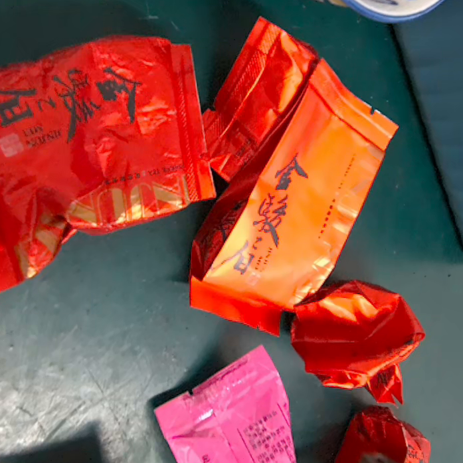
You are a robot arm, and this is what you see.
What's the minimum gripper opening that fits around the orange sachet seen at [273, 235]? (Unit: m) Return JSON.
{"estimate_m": 0.054}
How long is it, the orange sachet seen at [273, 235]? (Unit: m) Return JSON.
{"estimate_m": 0.099}
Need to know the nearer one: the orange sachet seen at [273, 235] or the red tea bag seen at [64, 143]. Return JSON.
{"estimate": "red tea bag"}
